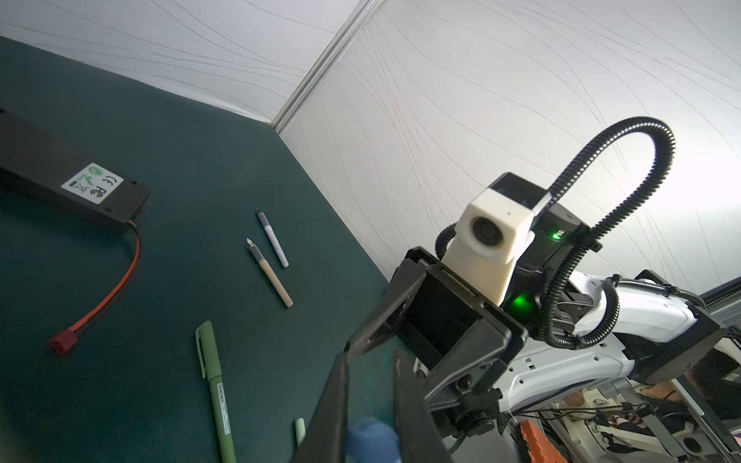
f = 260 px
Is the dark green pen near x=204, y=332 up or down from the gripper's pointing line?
For pointing at the dark green pen near x=204, y=332, the required vertical shift in gripper coordinates is down.

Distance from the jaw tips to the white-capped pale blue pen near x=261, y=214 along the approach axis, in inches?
Looks like 14.9 in.

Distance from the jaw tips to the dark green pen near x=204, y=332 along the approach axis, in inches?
Looks like 5.7 in.

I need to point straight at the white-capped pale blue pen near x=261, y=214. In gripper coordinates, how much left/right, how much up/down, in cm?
Move 18.8 cm to the left and 11.7 cm down.

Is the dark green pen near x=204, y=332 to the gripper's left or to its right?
Left, as far as I can tell.

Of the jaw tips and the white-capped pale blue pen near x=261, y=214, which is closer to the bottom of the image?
The jaw tips are nearer the bottom of the image than the white-capped pale blue pen near x=261, y=214.

